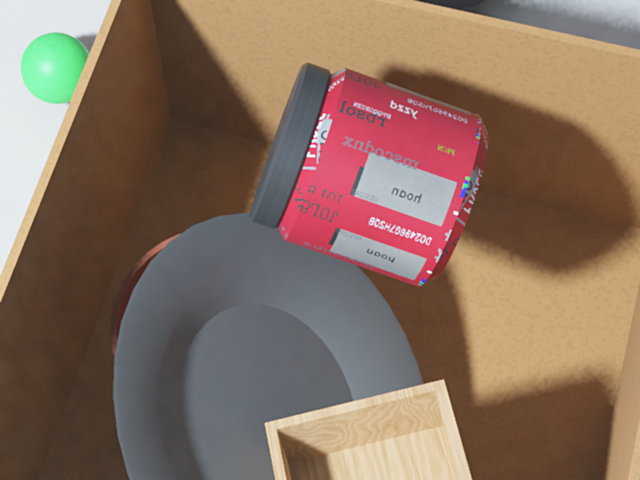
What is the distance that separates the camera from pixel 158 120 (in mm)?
952

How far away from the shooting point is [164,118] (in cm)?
96.5

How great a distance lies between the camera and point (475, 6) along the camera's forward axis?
1.02 meters

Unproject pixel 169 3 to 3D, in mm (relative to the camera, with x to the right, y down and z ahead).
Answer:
(-80, -126, 872)

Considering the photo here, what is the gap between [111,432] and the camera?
0.89 meters

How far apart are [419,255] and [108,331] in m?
0.23

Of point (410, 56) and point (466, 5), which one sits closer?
point (410, 56)

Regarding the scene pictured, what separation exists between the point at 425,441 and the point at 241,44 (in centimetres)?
24.9

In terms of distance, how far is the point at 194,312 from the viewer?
0.77 m

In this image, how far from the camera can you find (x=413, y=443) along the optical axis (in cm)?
77.6

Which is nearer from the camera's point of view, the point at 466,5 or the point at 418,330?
the point at 418,330

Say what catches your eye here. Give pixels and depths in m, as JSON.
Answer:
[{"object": "jar", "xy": [371, 173], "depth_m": 0.752}]

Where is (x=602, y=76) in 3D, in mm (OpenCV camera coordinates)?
(142, -82, 823)

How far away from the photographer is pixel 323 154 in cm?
75.0

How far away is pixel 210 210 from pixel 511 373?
7.83 inches

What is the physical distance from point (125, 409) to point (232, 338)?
85 mm

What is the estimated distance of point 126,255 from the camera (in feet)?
3.09

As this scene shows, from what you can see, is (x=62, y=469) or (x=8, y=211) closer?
(x=62, y=469)
